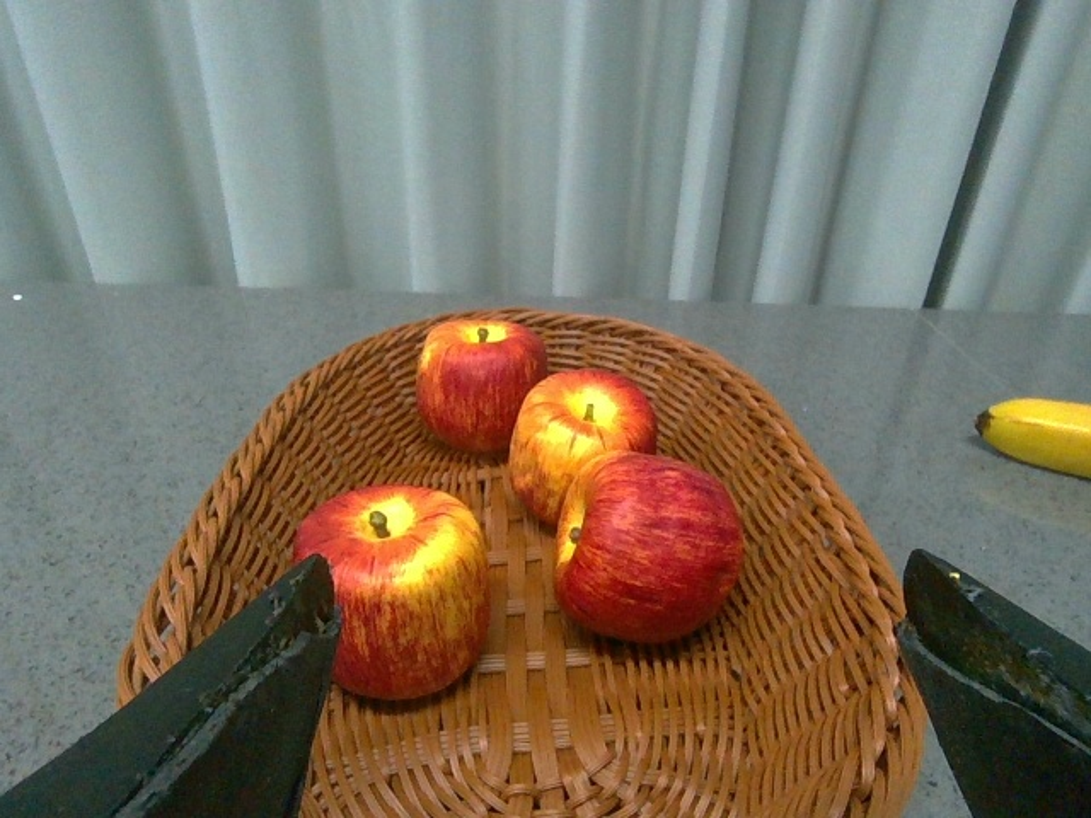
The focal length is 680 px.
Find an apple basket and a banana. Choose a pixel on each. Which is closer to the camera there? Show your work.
Apple basket: at (781, 711), depth ≈ 22.2 cm
Banana: at (1044, 433), depth ≈ 39.1 cm
Depths: 22.2 < 39.1
Closer: apple basket
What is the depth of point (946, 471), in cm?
40.1
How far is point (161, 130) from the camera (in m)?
0.603
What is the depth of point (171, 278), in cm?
65.9
